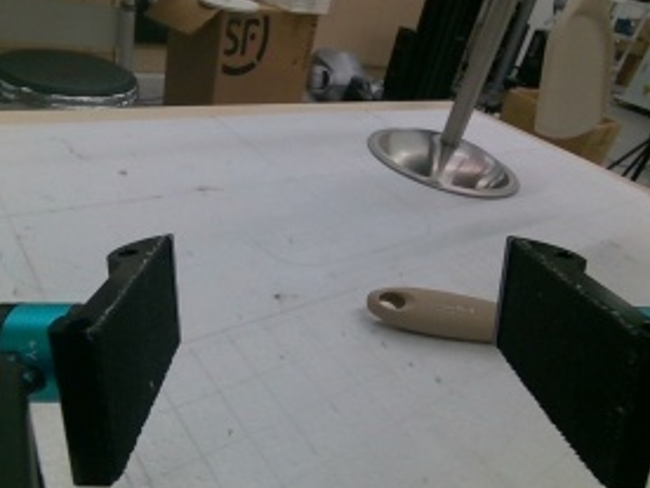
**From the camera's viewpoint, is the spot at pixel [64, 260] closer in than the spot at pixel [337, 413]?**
Nope.

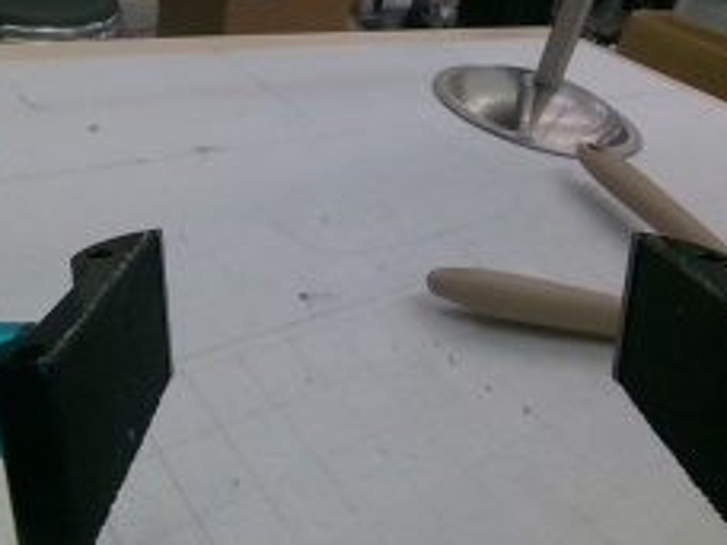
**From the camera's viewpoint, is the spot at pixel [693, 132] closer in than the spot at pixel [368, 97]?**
Nope.

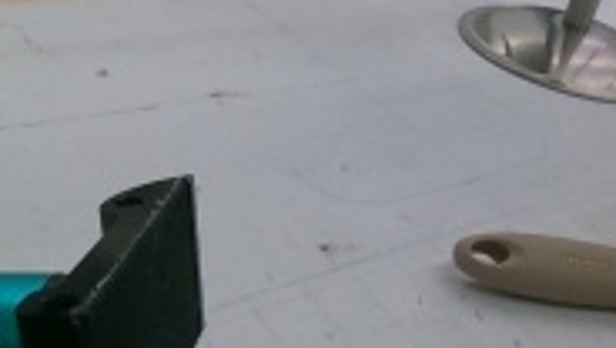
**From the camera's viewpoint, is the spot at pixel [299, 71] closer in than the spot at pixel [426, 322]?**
Nope.

